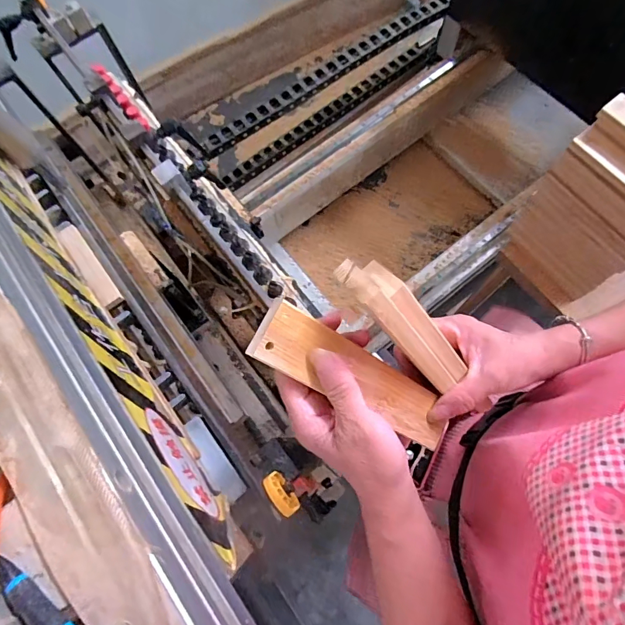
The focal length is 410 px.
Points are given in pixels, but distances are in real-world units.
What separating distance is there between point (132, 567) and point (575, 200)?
2.353 ft

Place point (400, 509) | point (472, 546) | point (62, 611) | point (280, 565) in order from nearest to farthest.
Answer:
point (62, 611), point (400, 509), point (472, 546), point (280, 565)

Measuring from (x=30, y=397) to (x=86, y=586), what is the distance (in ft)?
0.341

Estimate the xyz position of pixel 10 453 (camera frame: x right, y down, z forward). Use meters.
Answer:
(-0.162, 0.076, 0.224)

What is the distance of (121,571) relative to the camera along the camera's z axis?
0.206 meters

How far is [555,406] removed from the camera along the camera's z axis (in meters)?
0.320

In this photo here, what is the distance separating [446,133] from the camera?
151.0cm

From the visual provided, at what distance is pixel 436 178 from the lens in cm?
158.7

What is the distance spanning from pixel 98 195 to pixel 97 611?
1.079m

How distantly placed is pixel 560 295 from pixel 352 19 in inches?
62.50

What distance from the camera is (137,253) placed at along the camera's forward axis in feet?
2.385

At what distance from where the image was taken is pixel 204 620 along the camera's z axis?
0.726 feet

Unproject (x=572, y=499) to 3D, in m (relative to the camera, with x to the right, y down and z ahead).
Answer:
(0.131, 0.094, 0.205)

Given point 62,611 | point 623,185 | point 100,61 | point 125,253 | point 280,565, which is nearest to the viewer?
point 62,611

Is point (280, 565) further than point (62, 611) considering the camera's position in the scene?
Yes

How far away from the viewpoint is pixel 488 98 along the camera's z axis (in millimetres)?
1629

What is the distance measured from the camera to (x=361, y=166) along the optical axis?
4.834 feet

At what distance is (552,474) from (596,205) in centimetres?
53.4

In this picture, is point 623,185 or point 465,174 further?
point 465,174

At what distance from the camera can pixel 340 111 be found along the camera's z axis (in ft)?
4.996

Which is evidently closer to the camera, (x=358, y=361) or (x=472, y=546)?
(x=358, y=361)

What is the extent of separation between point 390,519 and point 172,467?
0.552 feet

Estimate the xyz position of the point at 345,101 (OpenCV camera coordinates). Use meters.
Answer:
(0.123, -0.792, 1.531)
